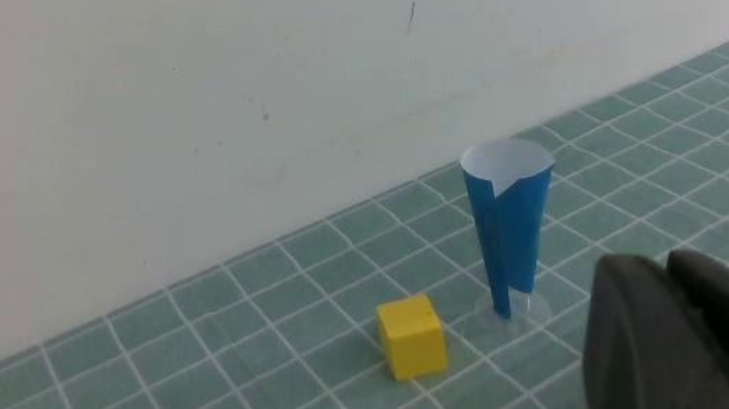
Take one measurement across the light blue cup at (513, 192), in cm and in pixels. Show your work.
Actual span ≈ 10.0 cm
Edges: (502, 140), (533, 278)
Span in pixels = √((533 − 502)² + (278 − 140)²) = 141 px
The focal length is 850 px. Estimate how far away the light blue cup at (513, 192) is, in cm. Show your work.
Depth = focal length × actual span / span in pixels = 850 × 10.0 / 141 = 60.3 cm
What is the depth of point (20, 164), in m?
0.61
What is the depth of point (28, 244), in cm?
63.3
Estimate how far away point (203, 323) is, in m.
0.66
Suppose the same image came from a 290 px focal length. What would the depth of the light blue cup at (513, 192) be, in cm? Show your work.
Depth = focal length × actual span / span in pixels = 290 × 10.0 / 141 = 20.6 cm
